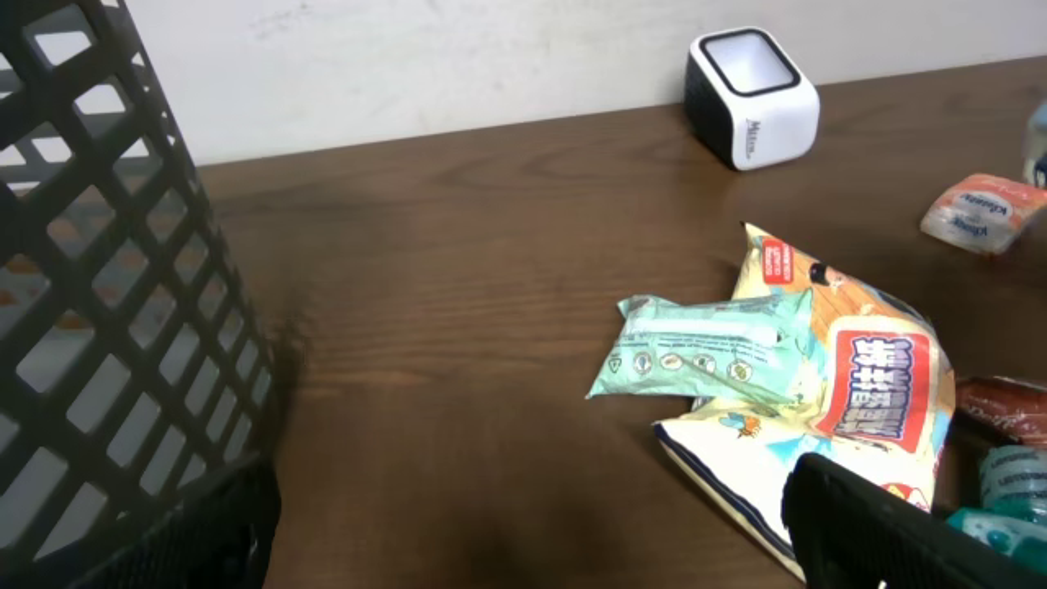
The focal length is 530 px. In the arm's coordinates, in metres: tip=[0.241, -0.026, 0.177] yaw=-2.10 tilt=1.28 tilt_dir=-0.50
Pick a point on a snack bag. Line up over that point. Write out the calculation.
Snack bag: pixel (979, 215)
Going straight down, the gripper lands: below the picture
Gap right in the picture ≈ 0.307 m
Gap up in the picture ≈ 0.267 m
Picture right, in the arm's axes = (cos(yaw), sin(yaw)) = (cos(-2.10), sin(-2.10)) = (-0.505, -0.863)
Picture up, in the arm's axes = (-sin(yaw), cos(yaw)) = (0.863, -0.505)
Move = gap right × picture right + gap up × picture up = 0.307 × (-0.505, -0.863) + 0.267 × (0.863, -0.505) = (0.075, -0.400) m
Target = tip + move = (0.241, -0.026) + (0.075, -0.400) = (0.316, -0.426) m
Distance to move = √(0.075² + (-0.400)²) = 0.407 m
Already lined up (within 0.02 m)? 0.407 ≥ 0.02, so no
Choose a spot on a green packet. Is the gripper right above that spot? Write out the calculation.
Green packet: pixel (722, 349)
Going straight down, the gripper lands: below the picture
Gap right in the picture ≈ 0.095 m
Gap up in the picture ≈ 0.143 m
Picture right, in the arm's axes = (cos(yaw), sin(yaw)) = (cos(-2.10), sin(-2.10)) = (-0.505, -0.863)
Picture up, in the arm's axes = (-sin(yaw), cos(yaw)) = (0.863, -0.505)
Move = gap right × picture right + gap up × picture up = 0.095 × (-0.505, -0.863) + 0.143 × (0.863, -0.505) = (0.075, -0.154) m
Target = tip + move = (0.241, -0.026) + (0.075, -0.154) = (0.316, -0.180) m
Distance to move = √(0.075² + (-0.154)²) = 0.171 m
Lined up (within 0.02 m)? 0.171 ≥ 0.02, so no
